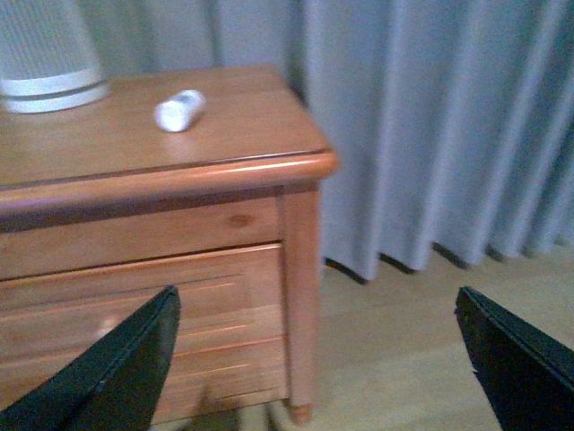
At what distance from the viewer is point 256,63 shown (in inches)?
25.07

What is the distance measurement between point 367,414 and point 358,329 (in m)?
0.182

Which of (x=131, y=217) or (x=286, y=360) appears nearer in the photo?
(x=131, y=217)

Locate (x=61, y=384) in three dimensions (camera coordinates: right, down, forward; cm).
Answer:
(-4.0, 3.0, 6.3)

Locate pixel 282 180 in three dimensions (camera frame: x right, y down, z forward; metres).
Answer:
(-0.004, -0.034, 0.310)

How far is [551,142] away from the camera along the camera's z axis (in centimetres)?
71.9

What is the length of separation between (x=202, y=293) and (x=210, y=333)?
0.069m

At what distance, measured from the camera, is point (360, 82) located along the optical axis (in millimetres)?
647

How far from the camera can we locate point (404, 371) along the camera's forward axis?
693mm

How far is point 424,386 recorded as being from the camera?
0.667 metres

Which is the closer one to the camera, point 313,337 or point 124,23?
point 313,337

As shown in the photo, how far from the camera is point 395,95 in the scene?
0.625 meters

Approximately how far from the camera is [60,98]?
44.7 cm

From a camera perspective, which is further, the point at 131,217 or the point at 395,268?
the point at 395,268

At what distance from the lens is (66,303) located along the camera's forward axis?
35.6 cm

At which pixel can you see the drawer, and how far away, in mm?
[215, 305], 397 mm

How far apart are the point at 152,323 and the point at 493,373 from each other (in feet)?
0.269

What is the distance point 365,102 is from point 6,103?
55.2 centimetres
